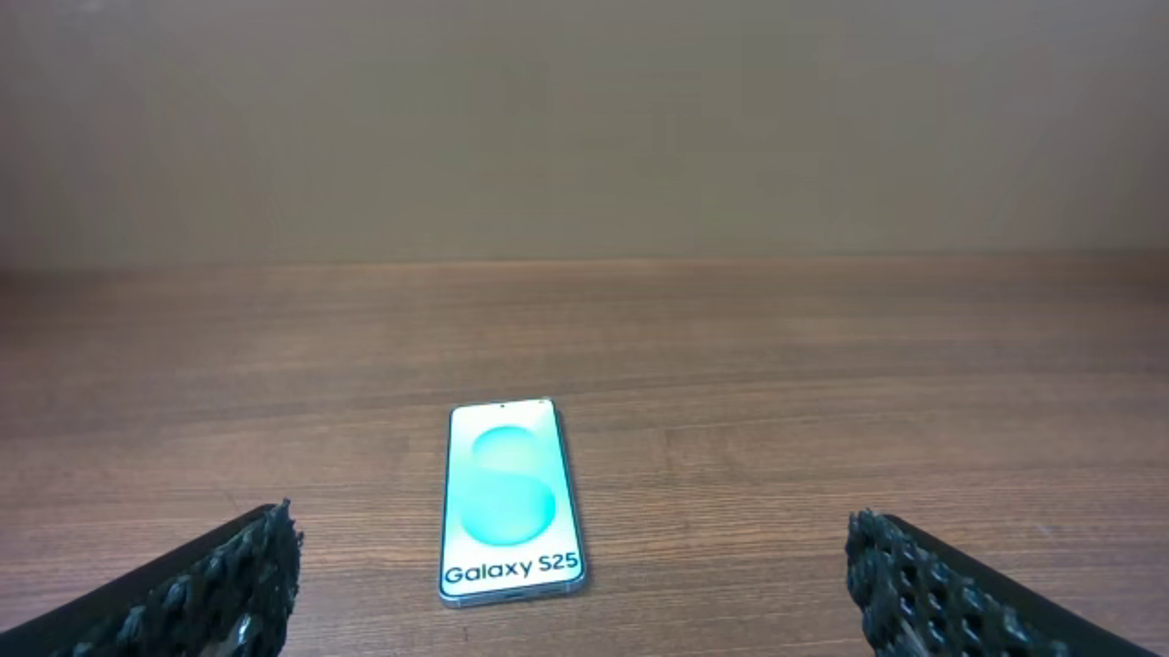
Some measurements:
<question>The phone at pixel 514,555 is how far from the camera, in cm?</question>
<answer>28.8 cm</answer>
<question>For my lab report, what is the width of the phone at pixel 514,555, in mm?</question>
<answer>68 mm</answer>
